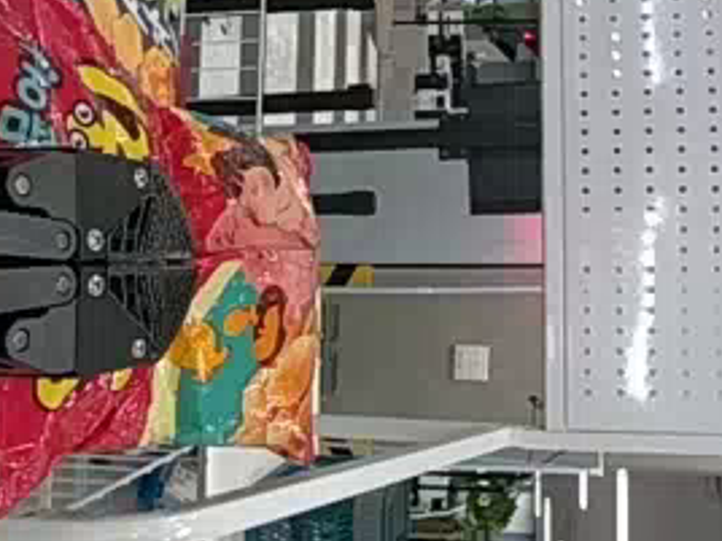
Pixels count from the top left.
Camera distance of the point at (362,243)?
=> Approximately 216 cm
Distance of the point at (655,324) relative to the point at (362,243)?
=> Approximately 174 cm
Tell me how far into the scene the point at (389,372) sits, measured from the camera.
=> Approximately 213 cm
